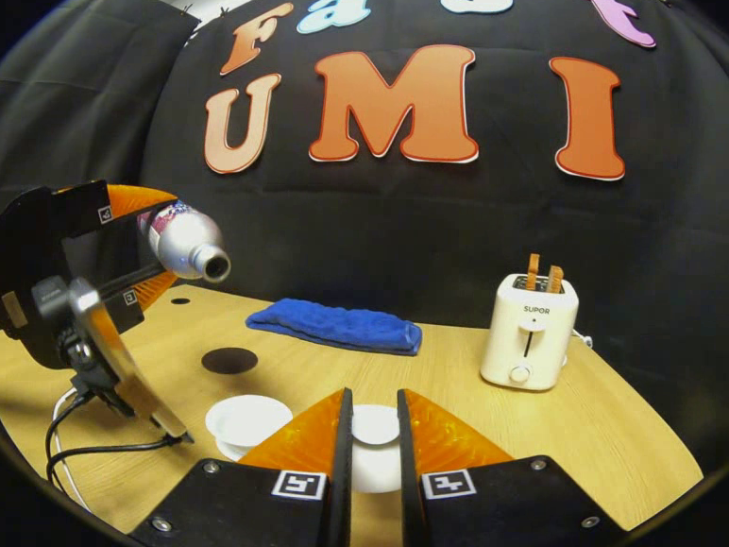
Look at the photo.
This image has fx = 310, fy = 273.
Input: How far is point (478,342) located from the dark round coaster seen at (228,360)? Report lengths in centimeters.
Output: About 46.2 centimeters.
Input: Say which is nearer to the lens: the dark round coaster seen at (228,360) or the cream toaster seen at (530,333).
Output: The cream toaster.
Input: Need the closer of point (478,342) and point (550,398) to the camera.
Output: Point (550,398).
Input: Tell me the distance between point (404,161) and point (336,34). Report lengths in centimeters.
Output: About 45.9 centimeters.
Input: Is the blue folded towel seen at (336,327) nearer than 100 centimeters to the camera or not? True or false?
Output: True.
